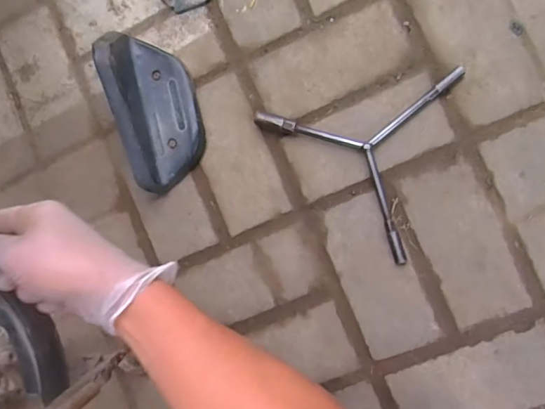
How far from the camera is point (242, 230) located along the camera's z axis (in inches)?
21.22

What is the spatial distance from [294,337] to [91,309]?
276 millimetres

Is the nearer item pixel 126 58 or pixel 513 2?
pixel 513 2

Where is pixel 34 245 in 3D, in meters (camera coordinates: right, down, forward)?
(-0.164, 0.028, 0.313)

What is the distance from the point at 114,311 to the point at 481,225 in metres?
0.383

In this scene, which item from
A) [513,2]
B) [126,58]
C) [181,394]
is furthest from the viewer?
[126,58]

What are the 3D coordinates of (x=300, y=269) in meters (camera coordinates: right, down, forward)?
(0.033, 0.077, 0.524)

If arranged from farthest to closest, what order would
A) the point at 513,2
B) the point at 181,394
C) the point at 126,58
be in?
1. the point at 126,58
2. the point at 513,2
3. the point at 181,394

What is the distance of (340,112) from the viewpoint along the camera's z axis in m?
0.516

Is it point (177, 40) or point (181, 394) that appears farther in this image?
point (177, 40)

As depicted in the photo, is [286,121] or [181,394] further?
[286,121]

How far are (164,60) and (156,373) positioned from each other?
38.1cm

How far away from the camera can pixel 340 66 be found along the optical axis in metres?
0.515

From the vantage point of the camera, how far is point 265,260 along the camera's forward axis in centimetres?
53.3

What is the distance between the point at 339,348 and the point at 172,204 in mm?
266

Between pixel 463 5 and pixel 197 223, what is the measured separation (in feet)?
1.293

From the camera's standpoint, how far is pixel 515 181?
47.4 centimetres

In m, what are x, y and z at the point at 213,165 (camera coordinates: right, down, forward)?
(-0.072, -0.048, 0.546)

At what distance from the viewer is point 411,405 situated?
1.625 ft

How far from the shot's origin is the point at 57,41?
589mm

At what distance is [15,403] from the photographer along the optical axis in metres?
0.384

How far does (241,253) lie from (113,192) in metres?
0.187

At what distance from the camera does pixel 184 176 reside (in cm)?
55.2
